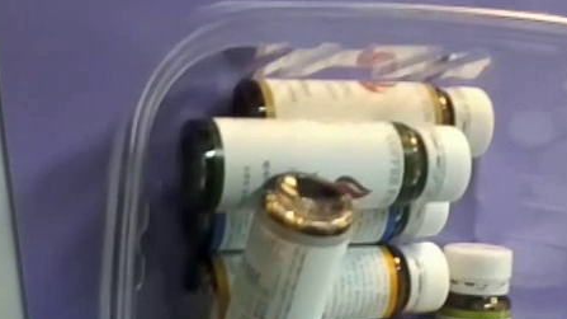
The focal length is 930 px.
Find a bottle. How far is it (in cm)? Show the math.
Location: (396, 164)
Edge pixels: (182, 165), (470, 160)
Span in pixels = √((470 - 182)² + (165 - 160)²) = 288 px
Actual span ≈ 8.0 cm
Depth = focal length · actual span / span in pixels = 930 · 8.0 / 288 = 25.8 cm
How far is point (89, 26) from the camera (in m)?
0.25
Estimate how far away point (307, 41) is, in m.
0.28
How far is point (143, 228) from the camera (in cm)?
26.5
